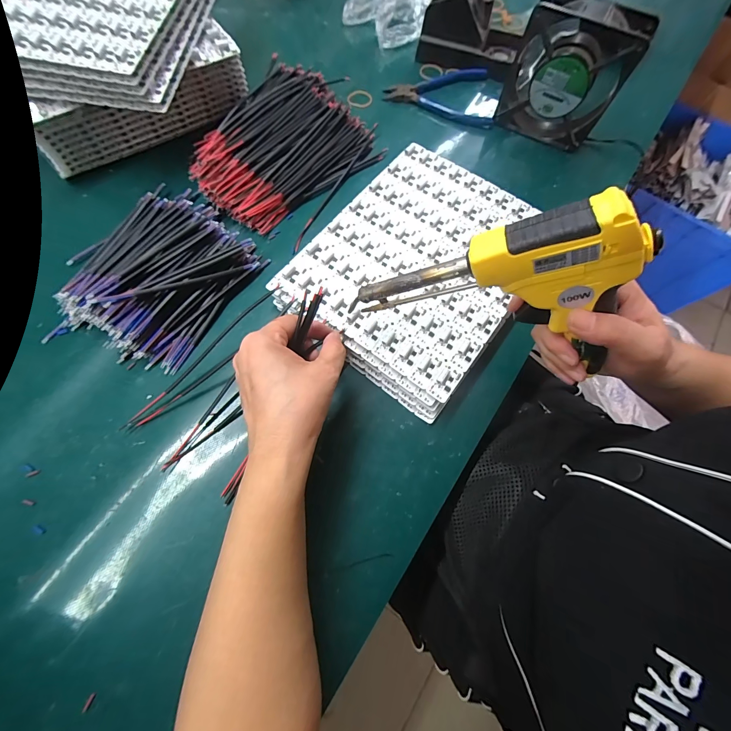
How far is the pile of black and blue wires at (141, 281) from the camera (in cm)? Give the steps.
Endpoints: (167, 196), (45, 342)
Real size ≈ 19.1 cm
Size in pixels = √((167 − 45)² + (342 − 196)²) = 190 px
Focal length ≈ 310 px
Distance = focal length × real size / size in pixels = 310 × 19.1 / 190 = 31.2 cm
